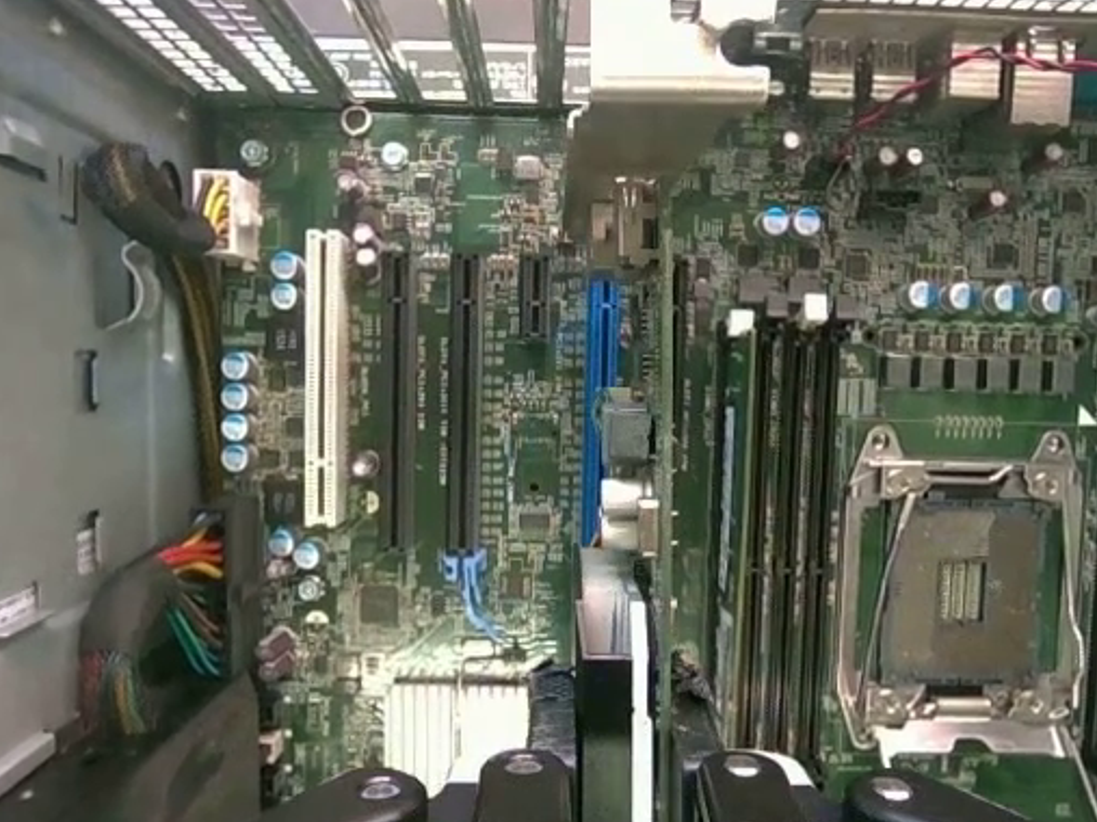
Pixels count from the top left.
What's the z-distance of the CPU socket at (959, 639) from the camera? 26.8cm
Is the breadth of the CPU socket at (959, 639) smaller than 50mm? No
